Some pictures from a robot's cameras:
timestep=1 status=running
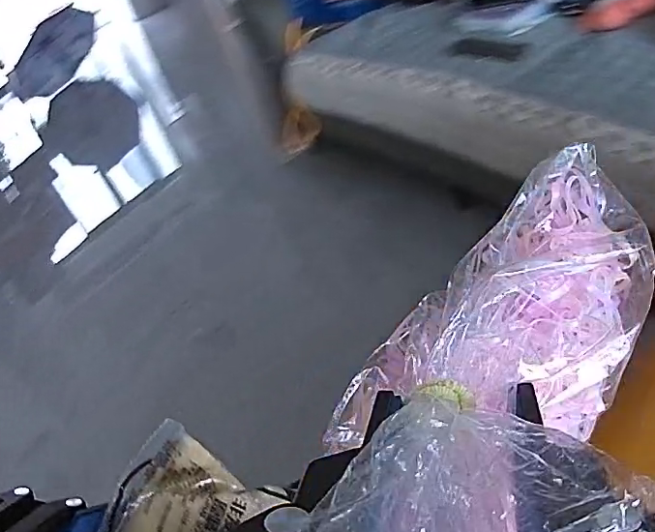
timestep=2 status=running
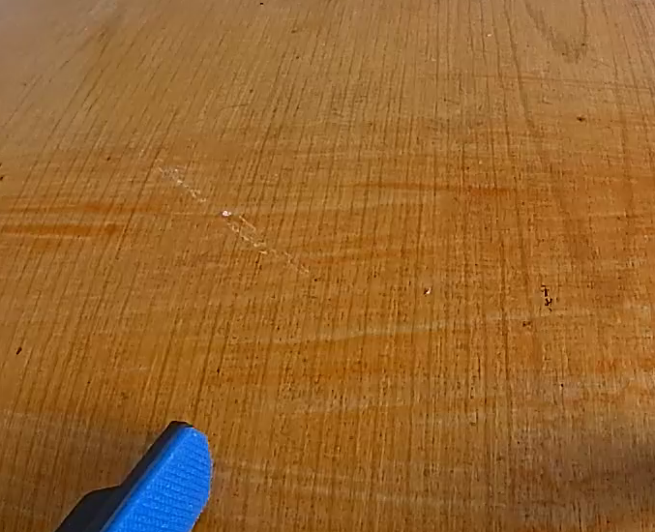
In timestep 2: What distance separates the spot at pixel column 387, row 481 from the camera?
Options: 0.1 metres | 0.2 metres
0.1 metres
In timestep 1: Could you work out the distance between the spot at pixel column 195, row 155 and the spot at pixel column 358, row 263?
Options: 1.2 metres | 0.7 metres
1.2 metres
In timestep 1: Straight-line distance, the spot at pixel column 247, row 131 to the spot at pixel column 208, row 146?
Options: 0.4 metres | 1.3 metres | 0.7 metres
0.4 metres
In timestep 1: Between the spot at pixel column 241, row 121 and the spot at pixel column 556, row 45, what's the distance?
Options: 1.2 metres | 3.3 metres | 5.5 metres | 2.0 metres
1.2 metres
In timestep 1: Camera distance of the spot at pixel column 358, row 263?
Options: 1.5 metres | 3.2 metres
1.5 metres
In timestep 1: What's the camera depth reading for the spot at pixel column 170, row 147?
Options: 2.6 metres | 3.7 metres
2.6 metres
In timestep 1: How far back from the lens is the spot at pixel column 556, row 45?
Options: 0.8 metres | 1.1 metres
1.1 metres
